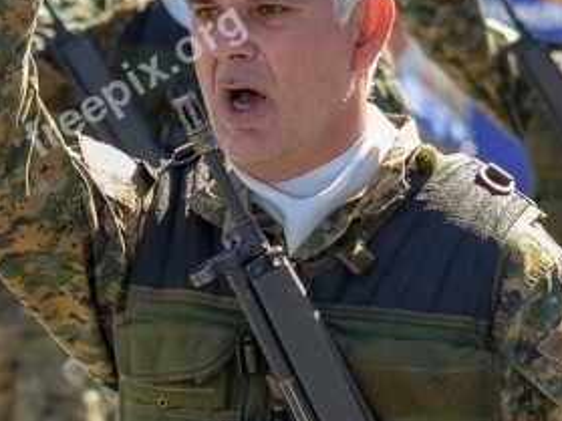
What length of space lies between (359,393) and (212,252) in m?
0.39

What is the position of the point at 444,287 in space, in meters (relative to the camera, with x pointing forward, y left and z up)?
(6.48, -0.21, -0.10)

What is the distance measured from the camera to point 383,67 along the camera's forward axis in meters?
11.0

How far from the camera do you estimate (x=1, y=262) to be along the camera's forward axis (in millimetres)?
6671

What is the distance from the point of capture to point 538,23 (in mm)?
21205

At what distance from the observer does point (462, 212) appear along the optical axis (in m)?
6.60

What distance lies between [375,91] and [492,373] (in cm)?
450

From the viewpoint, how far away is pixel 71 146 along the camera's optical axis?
7366mm

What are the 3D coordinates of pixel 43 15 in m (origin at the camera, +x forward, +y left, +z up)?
(12.12, 0.59, 0.48)

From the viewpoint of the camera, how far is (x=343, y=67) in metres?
6.59

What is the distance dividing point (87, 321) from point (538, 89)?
19.2 feet

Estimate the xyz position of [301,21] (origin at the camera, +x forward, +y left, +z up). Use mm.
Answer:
(6484, -27, 249)

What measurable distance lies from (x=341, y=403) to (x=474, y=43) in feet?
21.4

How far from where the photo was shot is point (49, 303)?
267 inches

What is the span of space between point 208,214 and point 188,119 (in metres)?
0.37

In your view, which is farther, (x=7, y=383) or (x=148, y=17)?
(x=7, y=383)

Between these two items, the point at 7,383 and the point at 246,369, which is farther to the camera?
the point at 7,383

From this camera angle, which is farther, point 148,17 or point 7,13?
point 148,17

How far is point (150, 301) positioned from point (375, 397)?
39 centimetres

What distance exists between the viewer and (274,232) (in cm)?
668

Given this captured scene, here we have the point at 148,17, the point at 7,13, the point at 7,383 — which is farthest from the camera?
the point at 7,383

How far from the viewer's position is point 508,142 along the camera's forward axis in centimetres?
2035

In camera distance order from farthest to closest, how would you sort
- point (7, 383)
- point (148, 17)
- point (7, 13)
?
point (7, 383) → point (148, 17) → point (7, 13)
